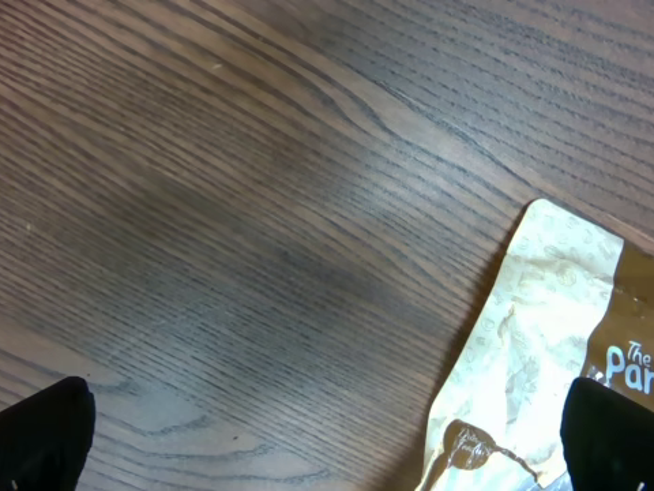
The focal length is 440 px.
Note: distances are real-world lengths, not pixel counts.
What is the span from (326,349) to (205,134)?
10.6 centimetres

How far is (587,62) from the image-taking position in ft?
0.581

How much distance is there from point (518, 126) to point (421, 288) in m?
0.078

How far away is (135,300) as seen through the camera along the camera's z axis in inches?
7.54

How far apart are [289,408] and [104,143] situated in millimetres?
140

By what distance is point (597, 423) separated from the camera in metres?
0.080

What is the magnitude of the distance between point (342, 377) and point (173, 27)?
16.2cm

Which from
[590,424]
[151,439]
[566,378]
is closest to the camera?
[590,424]

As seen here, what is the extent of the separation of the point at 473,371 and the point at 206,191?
138mm

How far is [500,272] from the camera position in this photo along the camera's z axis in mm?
187

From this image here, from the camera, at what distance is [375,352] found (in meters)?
0.199

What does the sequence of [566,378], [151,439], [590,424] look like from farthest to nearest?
[151,439] > [566,378] > [590,424]

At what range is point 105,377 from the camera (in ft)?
0.650

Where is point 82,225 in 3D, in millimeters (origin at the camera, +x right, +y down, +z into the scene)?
(-103, -8, 184)

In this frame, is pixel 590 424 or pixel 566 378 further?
pixel 566 378

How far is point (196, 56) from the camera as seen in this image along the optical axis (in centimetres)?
17.3

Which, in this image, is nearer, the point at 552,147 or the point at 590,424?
the point at 590,424

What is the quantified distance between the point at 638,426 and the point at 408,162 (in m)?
0.129

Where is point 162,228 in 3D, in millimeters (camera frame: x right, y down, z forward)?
(-69, -7, 185)

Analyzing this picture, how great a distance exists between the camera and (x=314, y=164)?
0.182m

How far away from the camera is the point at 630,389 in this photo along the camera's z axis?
178mm

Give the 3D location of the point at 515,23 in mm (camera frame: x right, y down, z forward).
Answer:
(74, -87, 174)
